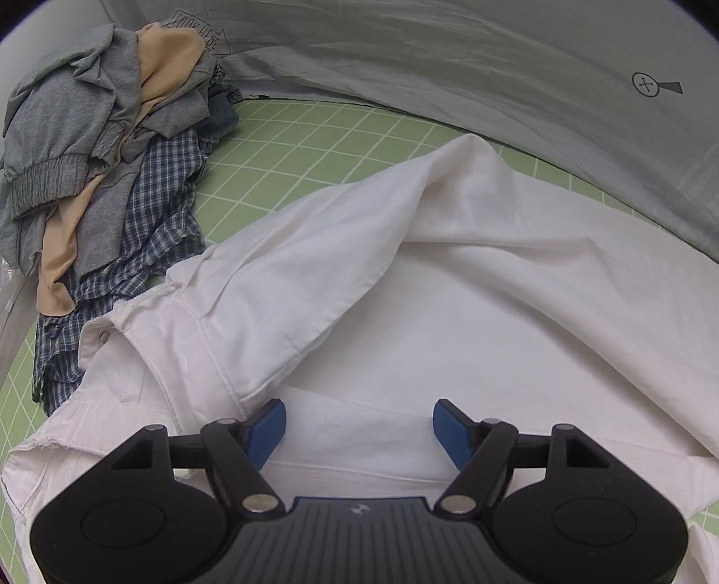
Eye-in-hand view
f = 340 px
Please report the distance between the lens and pixel [259, 64]. In centimeters, please.
Answer:
Looking through the camera, pixel [259, 64] is about 35.4 centimetres away.
checking depth order, pixel [407, 150] or pixel [111, 277] nearer the camera?
Answer:
Depth-wise, of pixel [407, 150] and pixel [111, 277], the nearer is pixel [111, 277].
Depth reading at pixel [598, 188] in centimeters?
Answer:
Seen from the camera, pixel [598, 188] lies at a depth of 25.2 centimetres.
